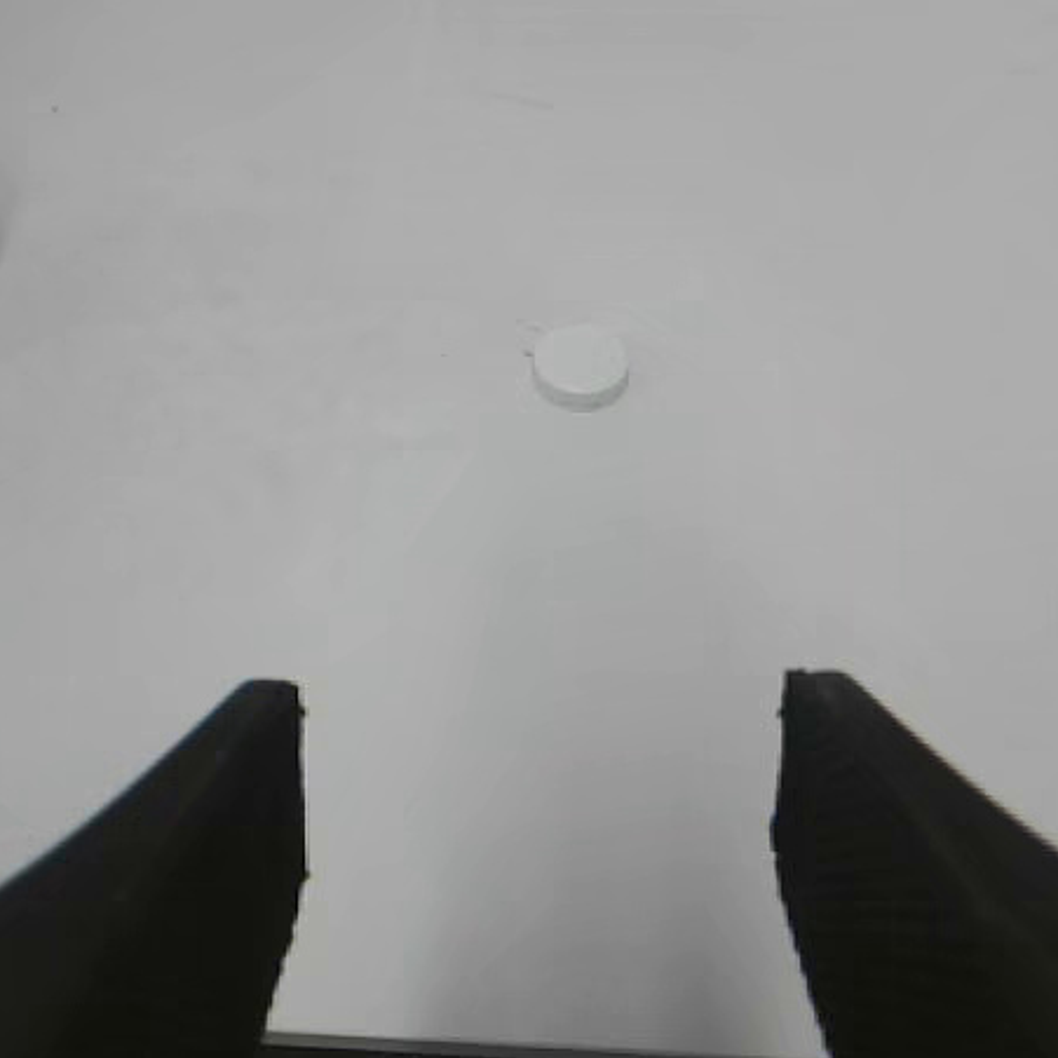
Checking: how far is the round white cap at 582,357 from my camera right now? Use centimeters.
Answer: The camera is 47.1cm from the round white cap at 582,357.
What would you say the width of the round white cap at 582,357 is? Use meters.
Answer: 0.037m wide.
